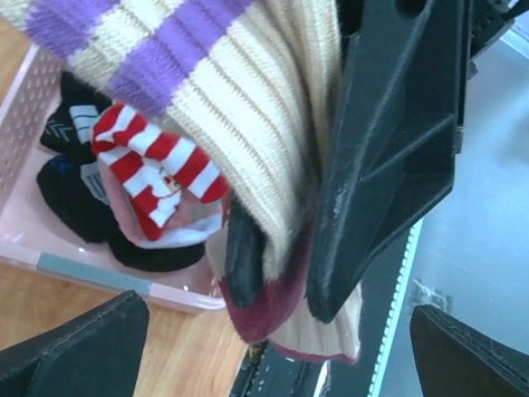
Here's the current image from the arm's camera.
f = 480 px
(1) Which side of the pink basket at (2, 222) would you tap to send it toward the middle of the picture, right or left?
Solution: Left
(2) If the pink basket at (2, 222) were nudged toward the picture's centre line, which way would it travel, right or left?
Solution: Right
